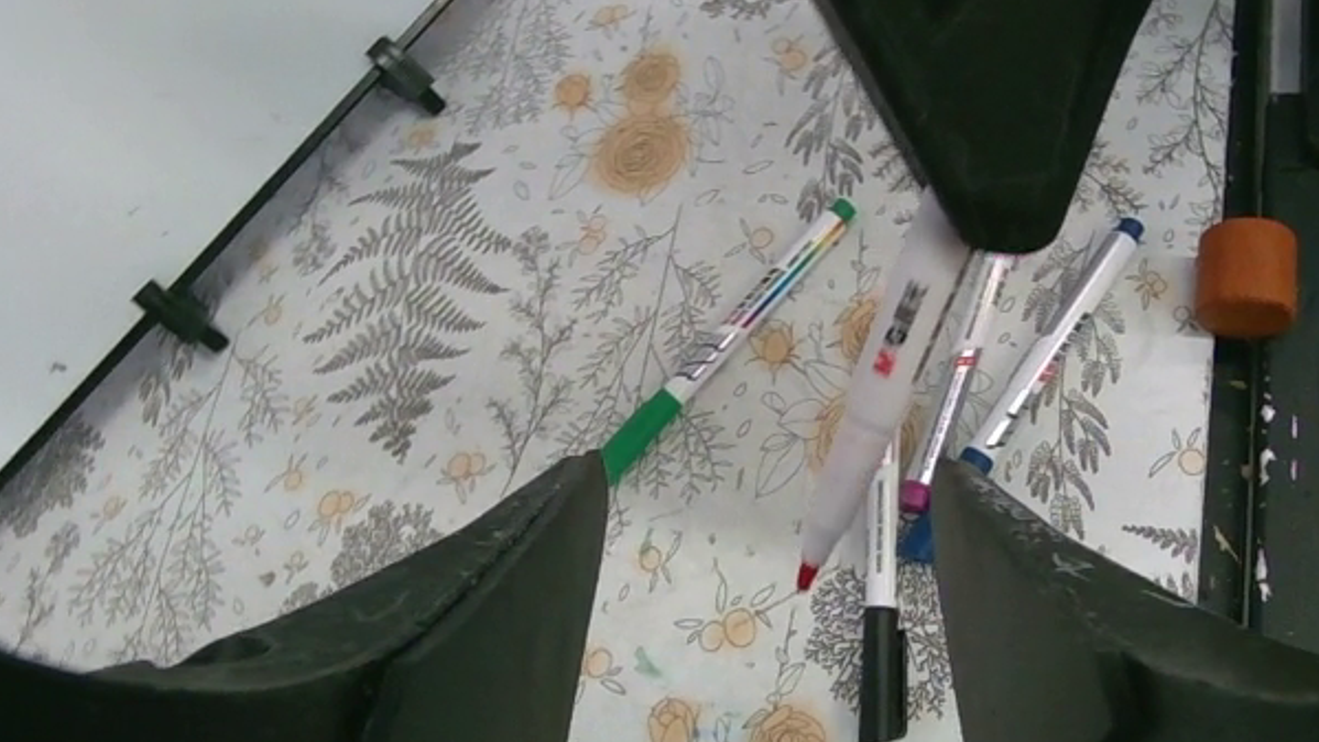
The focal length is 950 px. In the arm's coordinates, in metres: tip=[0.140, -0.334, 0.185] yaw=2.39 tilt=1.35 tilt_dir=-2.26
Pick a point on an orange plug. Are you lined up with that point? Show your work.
Orange plug: pixel (1247, 276)
Going straight down, the gripper lands at: (922, 660)
Offset right in the picture ≈ 0.113 m
Offset up in the picture ≈ 0.105 m
Picture right, in the arm's axes = (cos(yaw), sin(yaw)) = (cos(2.39), sin(2.39)) = (-0.731, 0.683)
Picture up, in the arm's axes = (-sin(yaw), cos(yaw)) = (-0.683, -0.731)
Move = offset right · picture right + offset up · picture up = 0.113 · (-0.731, 0.683) + 0.105 · (-0.683, -0.731) = (-0.154, 0.000) m
Target = tip + move = (0.140, -0.334) + (-0.154, 0.000) = (-0.014, -0.334) m
Length of the move = √((-0.154)² + 0.000²) = 0.154 m
Lined up (within 0.02 m)? 0.154 ≥ 0.02, so no
